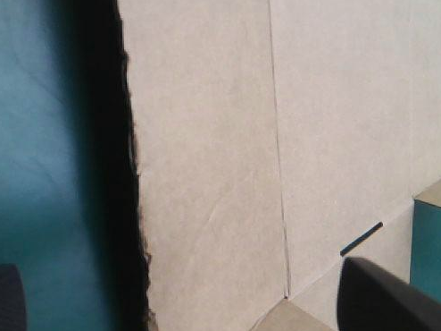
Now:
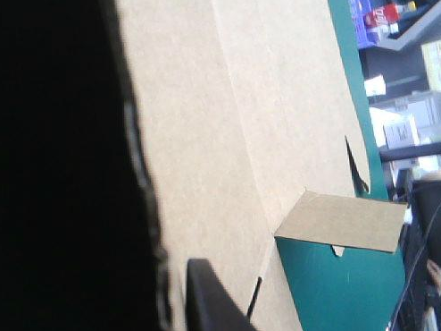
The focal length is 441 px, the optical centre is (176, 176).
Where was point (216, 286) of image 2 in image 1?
on the gripper
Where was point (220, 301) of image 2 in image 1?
on the gripper
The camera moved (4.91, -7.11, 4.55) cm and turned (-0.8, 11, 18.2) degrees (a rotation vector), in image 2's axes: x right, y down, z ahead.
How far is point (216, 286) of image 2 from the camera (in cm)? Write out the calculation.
Same point in image 1: it moves with the camera, so can't triangulate
Depth by eye ≈ 9.8 cm
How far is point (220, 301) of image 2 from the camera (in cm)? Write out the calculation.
Same point in image 1: it moves with the camera, so can't triangulate
Depth by eye ≈ 9.4 cm
